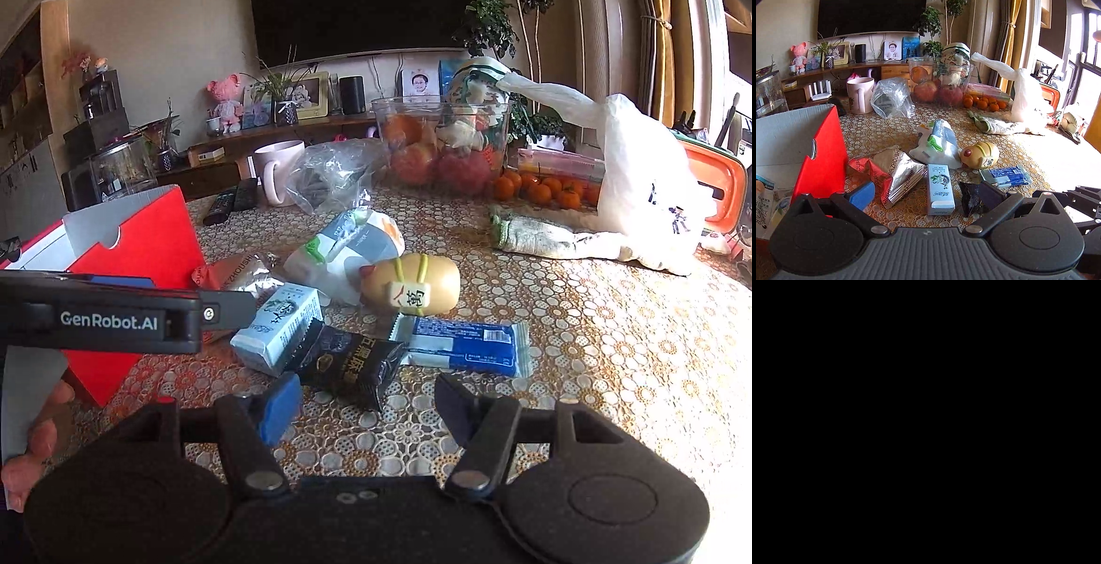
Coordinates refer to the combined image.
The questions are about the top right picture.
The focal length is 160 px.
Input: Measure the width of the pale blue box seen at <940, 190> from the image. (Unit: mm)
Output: ~33 millimetres
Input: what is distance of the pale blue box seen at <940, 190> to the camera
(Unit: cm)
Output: ~20.0 centimetres
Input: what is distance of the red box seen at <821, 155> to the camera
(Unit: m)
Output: ~0.151 metres
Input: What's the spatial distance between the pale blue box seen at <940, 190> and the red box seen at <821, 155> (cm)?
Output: ~15.1 centimetres
